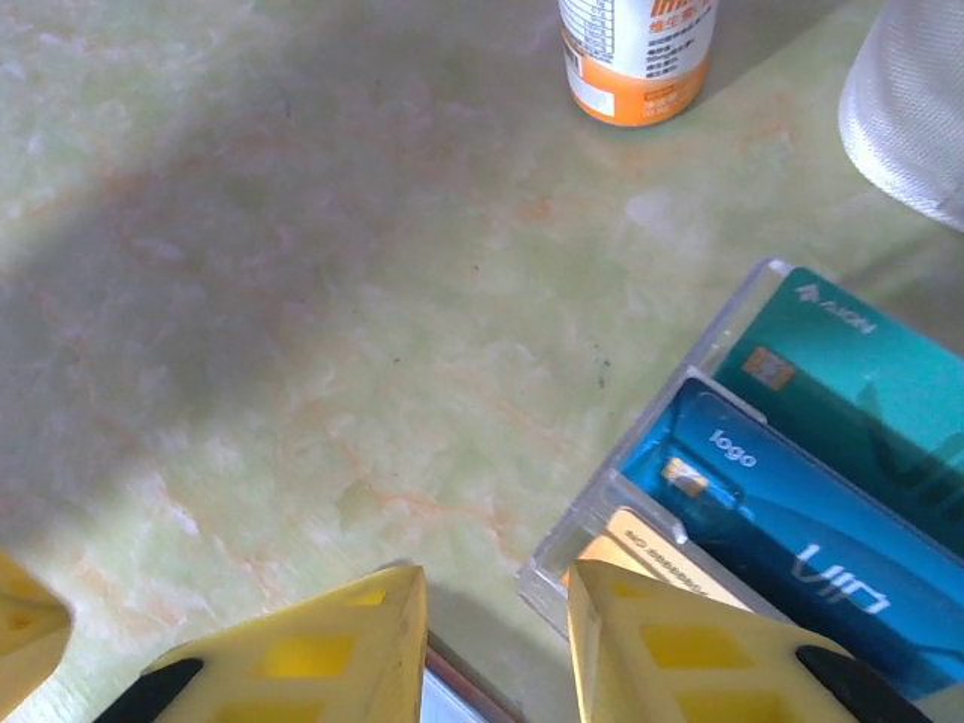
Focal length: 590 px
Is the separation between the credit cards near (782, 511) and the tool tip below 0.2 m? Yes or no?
Yes.

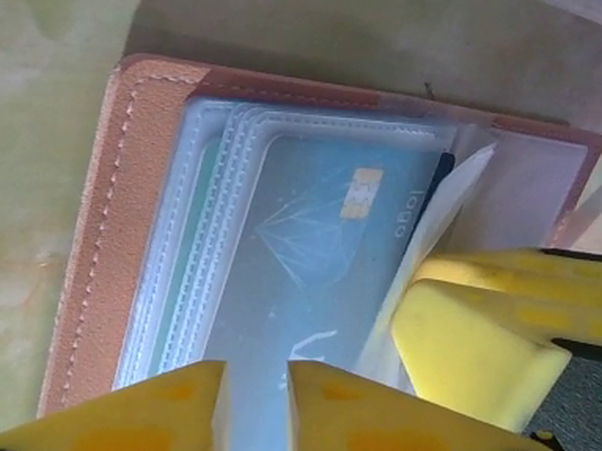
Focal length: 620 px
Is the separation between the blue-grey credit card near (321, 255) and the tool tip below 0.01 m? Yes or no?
No.

